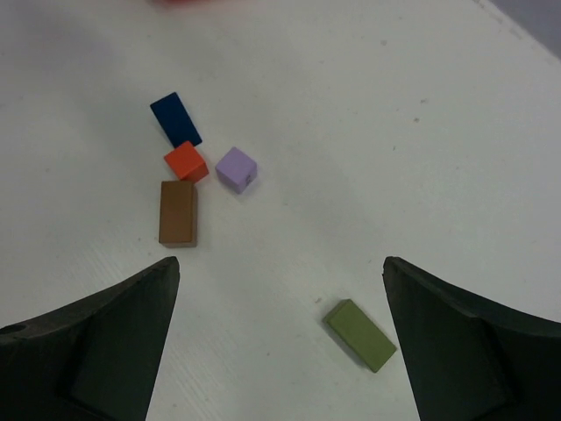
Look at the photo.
> Quick check: width of the green block at pixel (347, 320)? I need it in m. Roughly is fine.
0.03 m
> Is the brown block at pixel (178, 199)'s width under 0.063 m? Reply YES or NO.
YES
> Length of the straight line joining the brown block at pixel (178, 199) and the green block at pixel (347, 320)? I need it in m. Roughly is fine.
0.18 m
> Camera distance of the brown block at pixel (178, 199)? I need it in m. Roughly is fine.
0.31 m
> How long do you think the brown block at pixel (178, 199) is? I need it in m. Roughly is fine.
0.06 m
